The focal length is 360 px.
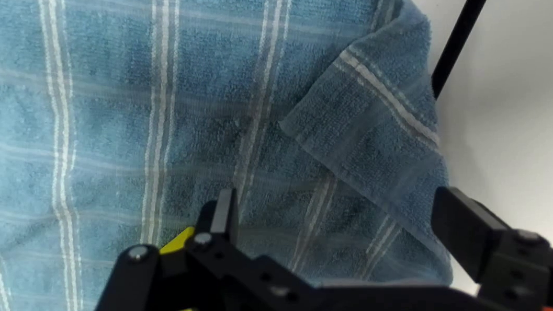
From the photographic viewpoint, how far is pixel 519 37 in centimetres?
21.0

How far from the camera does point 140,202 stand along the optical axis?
0.255 m

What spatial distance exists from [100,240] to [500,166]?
298 millimetres

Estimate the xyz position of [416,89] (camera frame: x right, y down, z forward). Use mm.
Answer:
(79, -38, 208)

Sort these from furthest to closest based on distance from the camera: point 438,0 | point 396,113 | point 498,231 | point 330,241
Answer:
point 330,241 > point 396,113 > point 438,0 > point 498,231

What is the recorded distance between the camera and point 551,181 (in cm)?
26.0

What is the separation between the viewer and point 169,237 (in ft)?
0.904

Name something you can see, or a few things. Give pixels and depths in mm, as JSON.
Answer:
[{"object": "towel", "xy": [104, 98], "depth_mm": 217}]

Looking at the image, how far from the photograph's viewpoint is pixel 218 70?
0.697ft

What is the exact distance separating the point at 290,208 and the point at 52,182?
169mm

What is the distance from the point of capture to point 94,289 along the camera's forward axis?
306 mm

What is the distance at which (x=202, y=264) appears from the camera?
0.099 m

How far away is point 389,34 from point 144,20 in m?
0.134

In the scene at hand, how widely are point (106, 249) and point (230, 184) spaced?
11.9 centimetres

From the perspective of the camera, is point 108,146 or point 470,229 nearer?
point 470,229

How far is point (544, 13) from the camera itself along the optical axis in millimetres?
204

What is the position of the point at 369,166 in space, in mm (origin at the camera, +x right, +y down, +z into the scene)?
(62, 8, 243)

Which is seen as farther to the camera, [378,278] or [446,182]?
[378,278]
